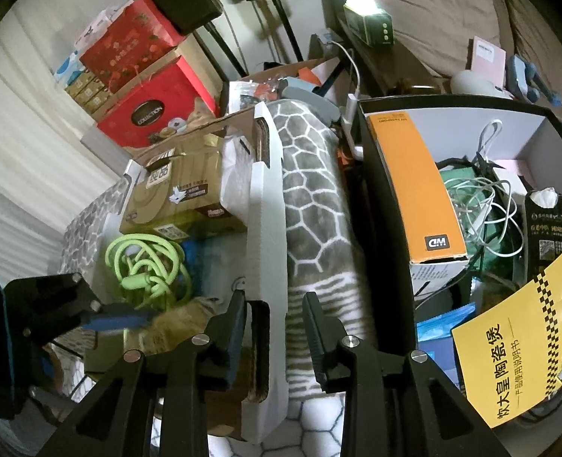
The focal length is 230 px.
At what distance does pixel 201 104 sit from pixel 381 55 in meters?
0.474

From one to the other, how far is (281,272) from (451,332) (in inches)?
5.49

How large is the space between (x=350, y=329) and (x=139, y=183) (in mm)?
225

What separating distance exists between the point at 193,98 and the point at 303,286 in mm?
590

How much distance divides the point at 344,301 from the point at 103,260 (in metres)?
0.223

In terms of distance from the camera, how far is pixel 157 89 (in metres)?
0.462

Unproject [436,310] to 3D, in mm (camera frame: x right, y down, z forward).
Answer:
(146, 75, 170)

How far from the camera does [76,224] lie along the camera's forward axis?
0.366m

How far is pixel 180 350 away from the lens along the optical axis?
0.223 feet

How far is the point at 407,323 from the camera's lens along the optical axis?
0.339 feet

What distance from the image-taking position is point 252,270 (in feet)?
0.390

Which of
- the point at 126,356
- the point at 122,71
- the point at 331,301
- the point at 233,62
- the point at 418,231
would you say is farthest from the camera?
the point at 233,62

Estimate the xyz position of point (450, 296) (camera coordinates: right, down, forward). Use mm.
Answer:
(162, 63, 170)

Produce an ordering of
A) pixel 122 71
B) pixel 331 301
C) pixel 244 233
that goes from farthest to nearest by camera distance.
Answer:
pixel 122 71
pixel 244 233
pixel 331 301

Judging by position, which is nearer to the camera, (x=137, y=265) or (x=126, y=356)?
(x=126, y=356)

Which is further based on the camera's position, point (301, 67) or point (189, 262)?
point (301, 67)

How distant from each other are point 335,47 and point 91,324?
0.823m

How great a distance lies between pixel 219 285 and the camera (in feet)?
0.597

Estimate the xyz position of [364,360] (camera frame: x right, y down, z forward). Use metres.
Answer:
(0.028, 0.044, 0.065)

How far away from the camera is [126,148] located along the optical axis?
59.1 centimetres

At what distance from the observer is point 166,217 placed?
0.170m

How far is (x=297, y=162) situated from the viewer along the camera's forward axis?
224 mm
